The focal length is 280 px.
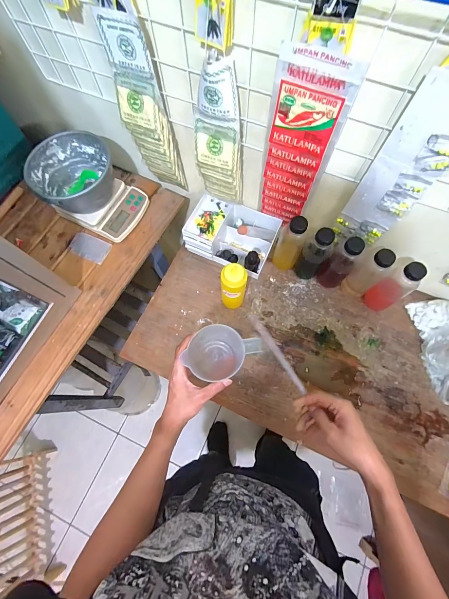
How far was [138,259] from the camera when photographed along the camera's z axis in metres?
0.742

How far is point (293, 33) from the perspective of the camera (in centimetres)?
38.9

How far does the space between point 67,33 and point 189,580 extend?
2.796ft

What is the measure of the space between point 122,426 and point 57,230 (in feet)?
3.293

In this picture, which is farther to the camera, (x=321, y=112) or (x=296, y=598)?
(x=321, y=112)

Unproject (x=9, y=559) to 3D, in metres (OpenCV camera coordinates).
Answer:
(-0.796, 0.961, 1.041)

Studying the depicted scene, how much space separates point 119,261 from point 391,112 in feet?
2.089

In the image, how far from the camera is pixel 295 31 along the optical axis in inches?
15.17

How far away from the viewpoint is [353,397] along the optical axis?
70.0 centimetres

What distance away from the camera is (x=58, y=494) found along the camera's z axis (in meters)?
1.290

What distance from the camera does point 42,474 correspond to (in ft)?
4.194

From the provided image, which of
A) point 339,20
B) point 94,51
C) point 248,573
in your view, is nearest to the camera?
point 248,573

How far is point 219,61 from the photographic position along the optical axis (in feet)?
1.454

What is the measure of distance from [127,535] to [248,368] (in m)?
0.418

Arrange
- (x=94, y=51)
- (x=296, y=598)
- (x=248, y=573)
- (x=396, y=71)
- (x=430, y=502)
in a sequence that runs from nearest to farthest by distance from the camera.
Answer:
(x=296, y=598), (x=248, y=573), (x=396, y=71), (x=94, y=51), (x=430, y=502)

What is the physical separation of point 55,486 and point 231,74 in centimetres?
167.5

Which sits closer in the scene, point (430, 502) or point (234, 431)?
point (430, 502)

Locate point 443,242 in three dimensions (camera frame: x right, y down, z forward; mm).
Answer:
(474, -122, 609)

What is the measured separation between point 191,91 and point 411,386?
827 millimetres

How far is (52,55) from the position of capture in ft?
1.949

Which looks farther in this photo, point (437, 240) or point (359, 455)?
point (437, 240)

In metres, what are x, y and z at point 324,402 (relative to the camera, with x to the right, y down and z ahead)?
(0.163, 0.167, 0.459)

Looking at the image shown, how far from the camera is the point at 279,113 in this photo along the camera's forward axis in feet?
1.507
